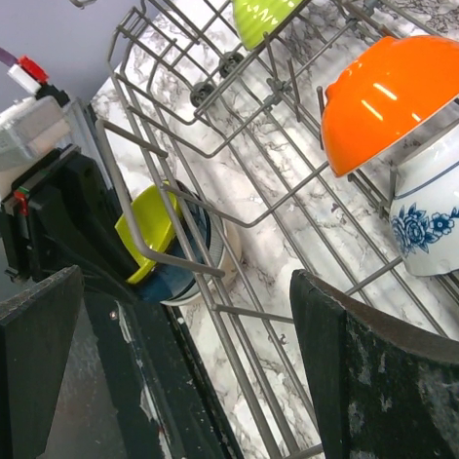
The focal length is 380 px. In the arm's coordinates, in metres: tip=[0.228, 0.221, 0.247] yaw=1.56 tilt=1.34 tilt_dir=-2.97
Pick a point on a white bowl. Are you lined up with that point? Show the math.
White bowl: pixel (450, 203)
Spot straight below the gripper: (362, 337)
Offset right in the image ≈ 0.090 m
Offset up in the image ≈ 0.046 m
Image right, in the arm's axes = (cos(yaw), sin(yaw)) = (cos(1.56), sin(1.56)) = (0.011, 1.000)
Image up, in the arm's axes = (-sin(yaw), cos(yaw)) = (-1.000, 0.011)
Move = offset right × image right + offset up × image up = 0.090 × (0.011, 1.000) + 0.046 × (-1.000, 0.011) = (-0.045, 0.091) m
Goal = tip + move = (0.228, 0.221) + (-0.045, 0.091) = (0.183, 0.312) m
Length of the move = √((-0.045)² + 0.091²) = 0.102 m
Lined up (within 0.02 m)? 0.102 ≥ 0.02, so no
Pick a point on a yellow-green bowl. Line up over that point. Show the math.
Yellow-green bowl: pixel (259, 11)
Spot straight below the gripper: (362, 337)
Offset right in the image ≈ -0.009 m
Offset up in the image ≈ 0.286 m
Image right, in the arm's axes = (cos(yaw), sin(yaw)) = (cos(1.56), sin(1.56)) = (0.011, 1.000)
Image up, in the arm's axes = (-sin(yaw), cos(yaw)) = (-1.000, 0.011)
Move = offset right × image right + offset up × image up = -0.009 × (0.011, 1.000) + 0.286 × (-1.000, 0.011) = (-0.286, -0.006) m
Goal = tip + move = (0.228, 0.221) + (-0.286, -0.006) = (-0.058, 0.215) m
Length of the move = √((-0.286)² + (-0.006)²) = 0.286 m
Lined up to begin with (within 0.02 m)? 0.286 ≥ 0.02, so no
